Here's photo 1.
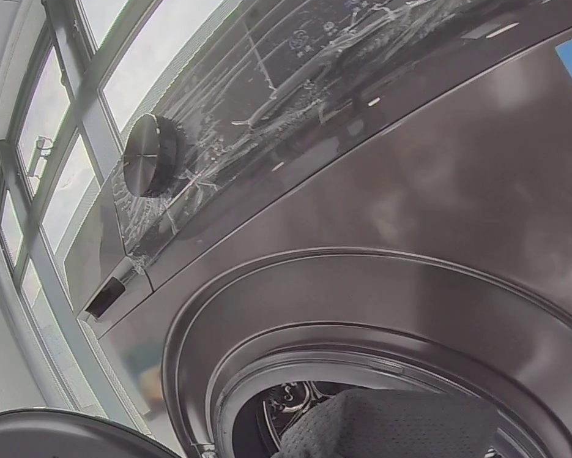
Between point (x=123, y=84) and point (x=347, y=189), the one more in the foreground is point (x=347, y=189).
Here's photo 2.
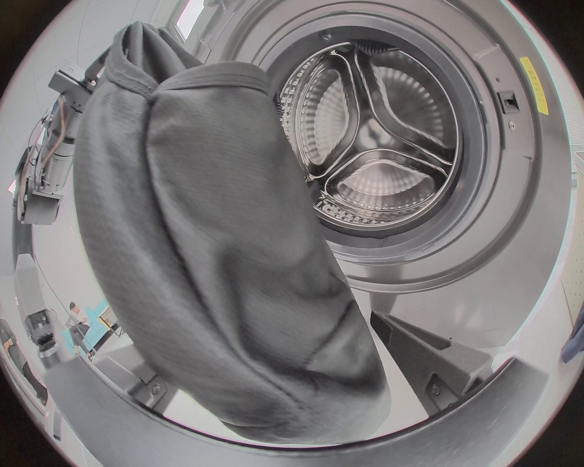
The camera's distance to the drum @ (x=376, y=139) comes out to 0.341 meters.
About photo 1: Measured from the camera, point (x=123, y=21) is 1.334 meters away.
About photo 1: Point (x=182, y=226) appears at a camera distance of 0.221 meters.
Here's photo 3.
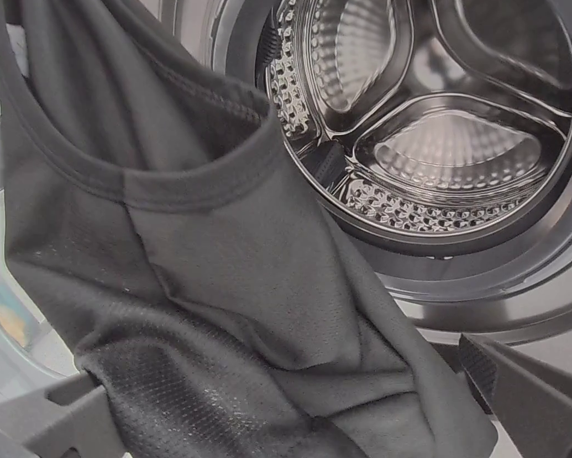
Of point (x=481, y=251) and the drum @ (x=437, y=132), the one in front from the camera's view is point (x=481, y=251).
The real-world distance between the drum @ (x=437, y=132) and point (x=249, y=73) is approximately 0.337 meters.
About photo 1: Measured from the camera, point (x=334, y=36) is 0.139 meters away.
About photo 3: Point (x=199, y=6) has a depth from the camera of 0.202 meters.
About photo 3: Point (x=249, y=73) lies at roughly 0.255 meters from the camera.
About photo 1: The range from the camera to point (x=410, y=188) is 0.140 meters.
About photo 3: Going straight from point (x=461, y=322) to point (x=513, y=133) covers 0.319 meters.
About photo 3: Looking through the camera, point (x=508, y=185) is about 0.383 meters away.
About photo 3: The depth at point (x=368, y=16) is 0.370 meters.
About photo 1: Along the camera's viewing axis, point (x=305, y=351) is 0.197 meters out.
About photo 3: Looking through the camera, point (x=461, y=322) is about 0.245 meters away.
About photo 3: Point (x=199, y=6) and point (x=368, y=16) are 0.306 meters apart.
